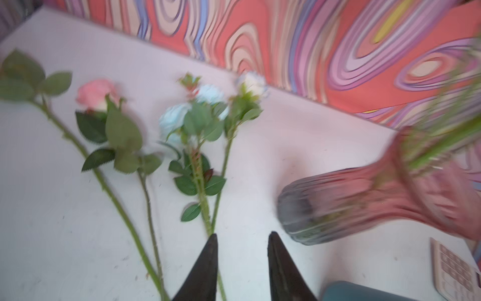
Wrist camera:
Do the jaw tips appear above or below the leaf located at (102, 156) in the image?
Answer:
below
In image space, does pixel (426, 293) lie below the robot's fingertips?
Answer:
yes
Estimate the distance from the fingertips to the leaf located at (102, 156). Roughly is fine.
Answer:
24 cm
